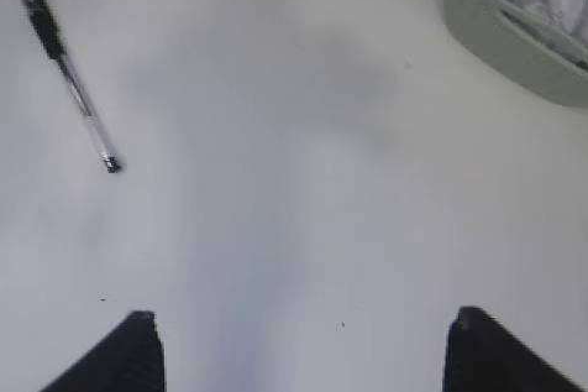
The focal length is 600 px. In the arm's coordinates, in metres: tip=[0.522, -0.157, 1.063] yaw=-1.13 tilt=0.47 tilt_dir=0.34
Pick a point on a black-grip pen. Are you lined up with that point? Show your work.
Black-grip pen: at (40, 12)
Spot straight below the gripper: (273, 255)
Offset right in the picture ≈ -0.150 m
Offset up in the picture ≈ 0.158 m
Picture right, in the arm's axes = (cos(yaw), sin(yaw)) = (cos(-1.13), sin(-1.13)) = (0.427, -0.904)
Picture up, in the arm's axes = (-sin(yaw), cos(yaw)) = (0.904, 0.427)
Move = offset right × picture right + offset up × picture up = -0.150 × (0.427, -0.904) + 0.158 × (0.904, 0.427) = (0.079, 0.203) m
Goal = tip + move = (0.522, -0.157) + (0.079, 0.203) = (0.601, 0.046) m
Length of the move = √(0.079² + 0.203²) = 0.218 m
Lined up (within 0.02 m)? 0.218 ≥ 0.02, so no
